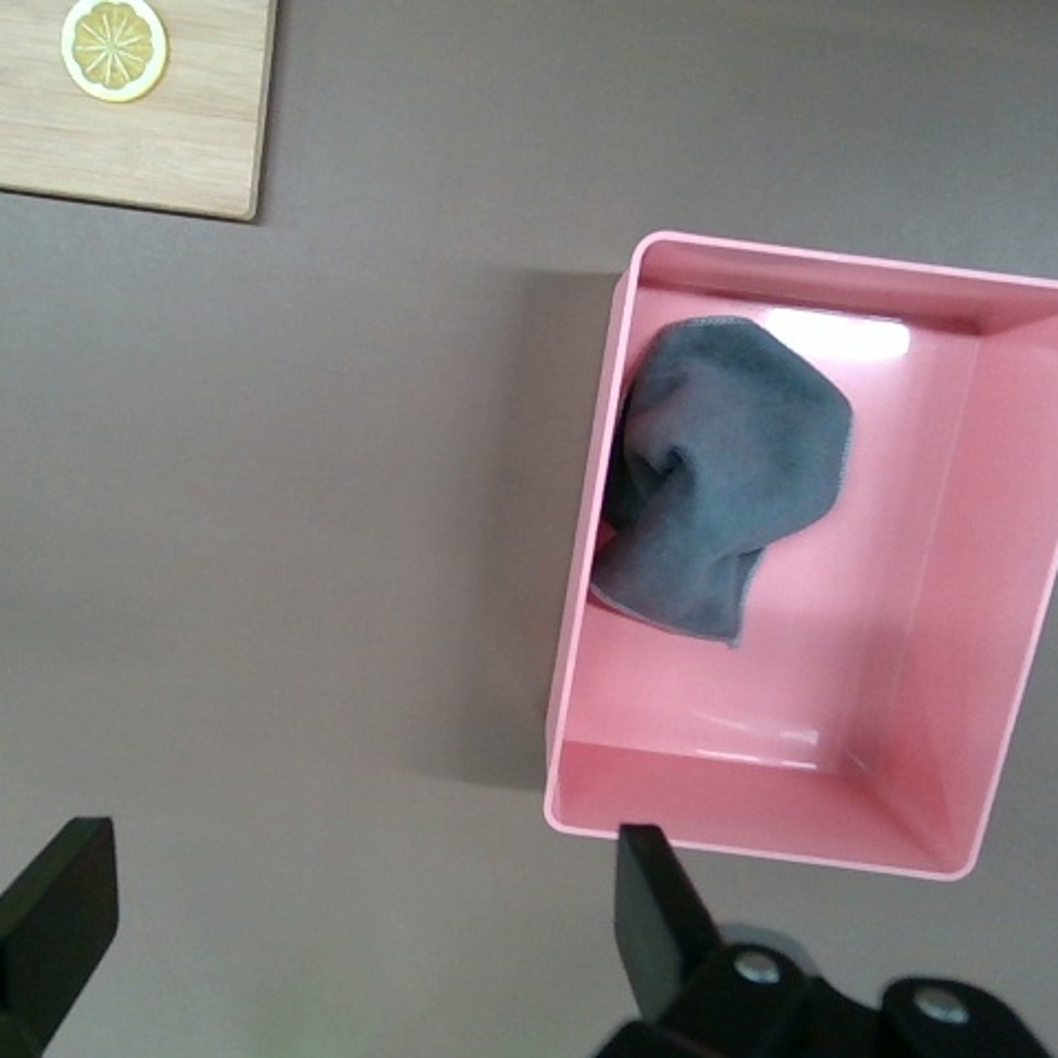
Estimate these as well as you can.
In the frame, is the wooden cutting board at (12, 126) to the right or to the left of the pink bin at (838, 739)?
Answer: left
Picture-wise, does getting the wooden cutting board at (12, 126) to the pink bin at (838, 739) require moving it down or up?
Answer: down
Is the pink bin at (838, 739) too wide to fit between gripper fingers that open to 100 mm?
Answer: yes
